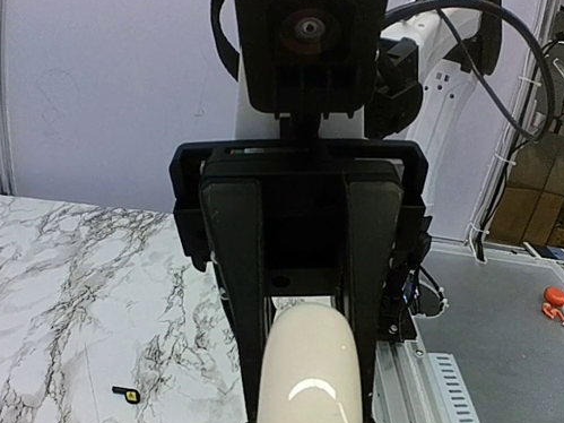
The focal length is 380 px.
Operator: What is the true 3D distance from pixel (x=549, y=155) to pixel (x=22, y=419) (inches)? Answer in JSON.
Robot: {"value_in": 119.3}
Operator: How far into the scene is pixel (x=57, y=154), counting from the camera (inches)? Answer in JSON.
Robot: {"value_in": 27.2}
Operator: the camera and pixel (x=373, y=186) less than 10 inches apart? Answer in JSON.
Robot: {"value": true}
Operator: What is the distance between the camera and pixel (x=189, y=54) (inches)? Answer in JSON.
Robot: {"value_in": 24.0}
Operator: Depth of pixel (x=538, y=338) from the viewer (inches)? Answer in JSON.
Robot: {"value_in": 18.7}
